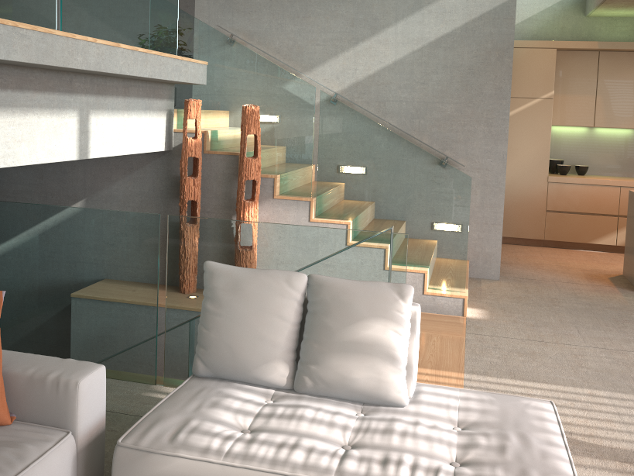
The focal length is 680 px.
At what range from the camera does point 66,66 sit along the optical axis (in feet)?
12.3

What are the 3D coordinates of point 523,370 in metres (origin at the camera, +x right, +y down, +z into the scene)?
(1.31, 0.83, 4.49)

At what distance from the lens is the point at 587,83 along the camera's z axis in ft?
27.7

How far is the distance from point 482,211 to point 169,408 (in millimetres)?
4700

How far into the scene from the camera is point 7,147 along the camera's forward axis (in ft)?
12.4

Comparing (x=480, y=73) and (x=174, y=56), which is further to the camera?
(x=480, y=73)

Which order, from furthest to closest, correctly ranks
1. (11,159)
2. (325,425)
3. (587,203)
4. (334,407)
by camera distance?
1. (587,203)
2. (11,159)
3. (334,407)
4. (325,425)

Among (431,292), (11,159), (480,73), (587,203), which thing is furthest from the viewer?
(587,203)

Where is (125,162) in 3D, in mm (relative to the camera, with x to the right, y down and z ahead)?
(-1710, -671, 6031)

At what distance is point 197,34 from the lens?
5771 millimetres

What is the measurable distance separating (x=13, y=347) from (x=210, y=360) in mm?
1765

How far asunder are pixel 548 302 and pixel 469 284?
78cm

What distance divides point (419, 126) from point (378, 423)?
4527 mm

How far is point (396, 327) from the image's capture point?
289cm

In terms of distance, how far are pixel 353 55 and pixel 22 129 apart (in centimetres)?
379

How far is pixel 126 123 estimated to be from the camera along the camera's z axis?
5064mm

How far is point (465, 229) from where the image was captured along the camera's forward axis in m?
5.55

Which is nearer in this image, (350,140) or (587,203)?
(350,140)

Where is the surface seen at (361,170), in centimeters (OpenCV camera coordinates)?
(37, -56, 565)

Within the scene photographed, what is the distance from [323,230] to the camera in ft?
11.9

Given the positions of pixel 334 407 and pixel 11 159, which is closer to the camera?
pixel 334 407

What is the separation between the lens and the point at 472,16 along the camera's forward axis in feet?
21.3

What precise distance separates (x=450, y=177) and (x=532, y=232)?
3617 mm
